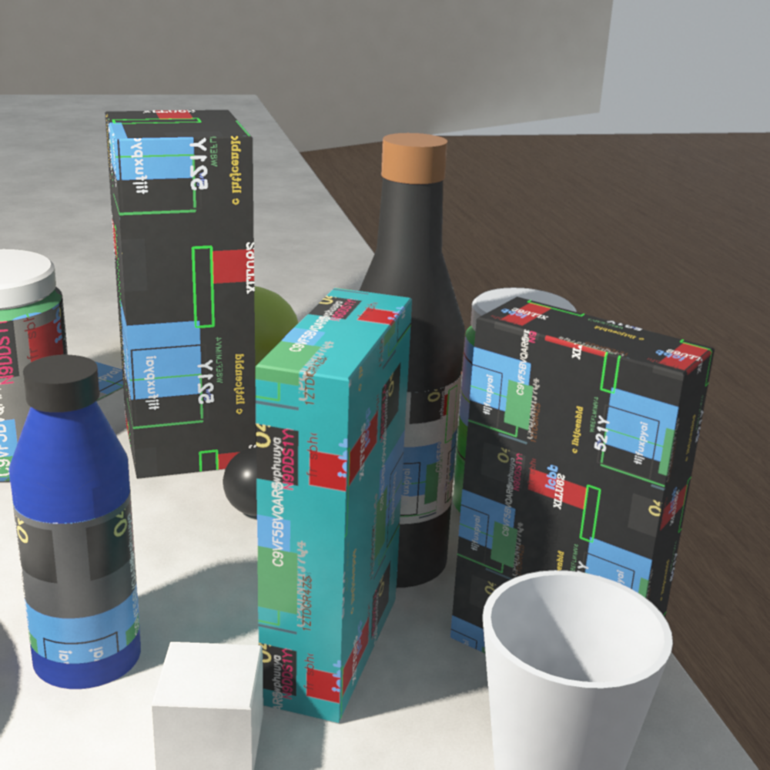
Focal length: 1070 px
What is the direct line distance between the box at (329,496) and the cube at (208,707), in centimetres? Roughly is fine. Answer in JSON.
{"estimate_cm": 10}
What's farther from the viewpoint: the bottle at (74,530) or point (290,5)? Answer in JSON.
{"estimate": "point (290,5)"}
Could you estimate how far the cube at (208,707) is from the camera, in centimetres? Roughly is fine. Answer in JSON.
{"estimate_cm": 43}
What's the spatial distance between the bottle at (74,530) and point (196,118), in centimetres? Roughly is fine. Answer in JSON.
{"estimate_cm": 28}
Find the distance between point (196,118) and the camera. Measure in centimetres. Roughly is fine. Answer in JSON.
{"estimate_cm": 63}
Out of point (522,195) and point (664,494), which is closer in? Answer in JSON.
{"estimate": "point (664,494)"}
